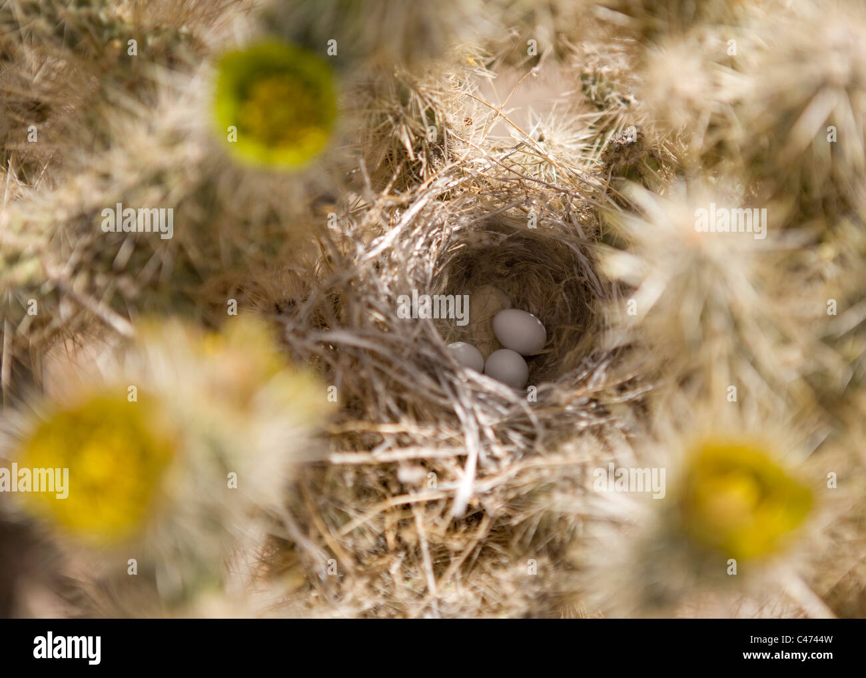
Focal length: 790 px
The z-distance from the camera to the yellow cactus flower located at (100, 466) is 18.4 cm.
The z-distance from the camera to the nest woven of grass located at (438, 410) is 26.3 cm.
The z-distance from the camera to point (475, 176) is 31.5 cm.
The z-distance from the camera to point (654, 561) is 19.6 cm.
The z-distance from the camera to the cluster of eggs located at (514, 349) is 32.6 cm.
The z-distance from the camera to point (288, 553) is 25.5 cm.
